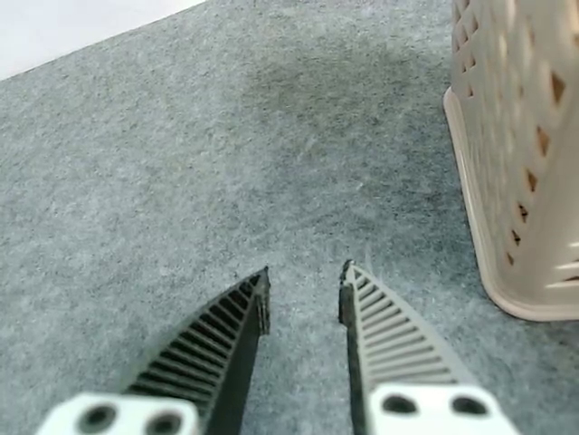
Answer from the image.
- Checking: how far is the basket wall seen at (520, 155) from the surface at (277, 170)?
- about 14.2 centimetres
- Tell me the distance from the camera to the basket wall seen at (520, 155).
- about 11.5 centimetres
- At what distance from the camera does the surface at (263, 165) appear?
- about 24.3 centimetres
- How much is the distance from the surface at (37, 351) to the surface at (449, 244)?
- about 21.9 centimetres
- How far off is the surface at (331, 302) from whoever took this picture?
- about 18.5 centimetres
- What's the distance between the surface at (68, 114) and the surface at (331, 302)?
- about 28.0 centimetres
